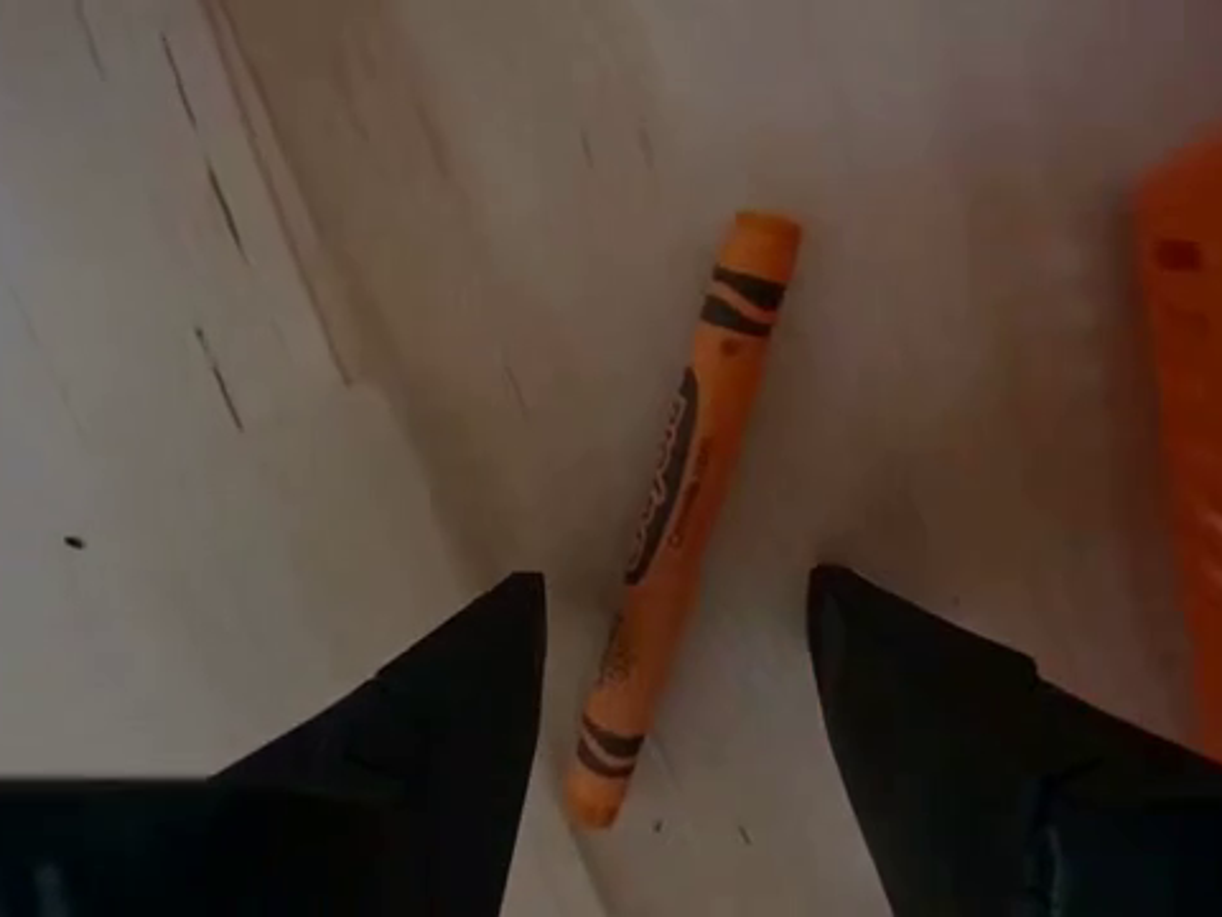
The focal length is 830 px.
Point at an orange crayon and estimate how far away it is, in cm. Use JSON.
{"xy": [752, 276], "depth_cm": 9.3}
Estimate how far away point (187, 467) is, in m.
0.109
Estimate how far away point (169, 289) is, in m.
0.103
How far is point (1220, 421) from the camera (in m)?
0.083
